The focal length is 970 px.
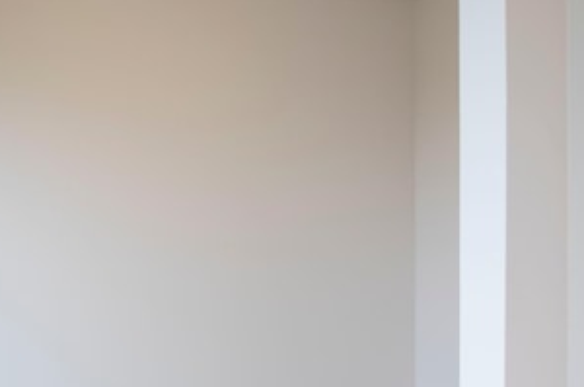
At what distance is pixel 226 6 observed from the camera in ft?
16.8

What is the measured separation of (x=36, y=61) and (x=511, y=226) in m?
3.19

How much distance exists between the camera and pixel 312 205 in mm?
5291

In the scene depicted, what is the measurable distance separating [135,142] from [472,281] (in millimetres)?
3045

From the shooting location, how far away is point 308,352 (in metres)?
5.22

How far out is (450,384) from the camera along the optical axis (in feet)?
17.2

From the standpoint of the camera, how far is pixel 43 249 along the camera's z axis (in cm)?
458

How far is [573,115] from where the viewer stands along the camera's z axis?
2.03 metres

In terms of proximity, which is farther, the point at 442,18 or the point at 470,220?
the point at 442,18

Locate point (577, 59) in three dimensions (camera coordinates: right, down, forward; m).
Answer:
(0.57, -0.27, 2.04)

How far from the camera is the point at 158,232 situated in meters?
4.86

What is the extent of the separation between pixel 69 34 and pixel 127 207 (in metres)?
0.90

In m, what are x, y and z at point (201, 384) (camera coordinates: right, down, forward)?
(-0.46, 0.98, 4.92)

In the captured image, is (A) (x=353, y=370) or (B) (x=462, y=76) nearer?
(B) (x=462, y=76)

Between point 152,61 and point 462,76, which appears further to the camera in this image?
point 152,61

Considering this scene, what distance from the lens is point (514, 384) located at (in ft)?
6.43

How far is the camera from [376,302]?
5441mm

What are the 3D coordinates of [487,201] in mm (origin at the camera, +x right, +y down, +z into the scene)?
(390, 16, 2010)

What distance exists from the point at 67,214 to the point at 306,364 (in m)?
1.54

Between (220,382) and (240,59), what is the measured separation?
1.70m

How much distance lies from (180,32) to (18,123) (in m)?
0.98
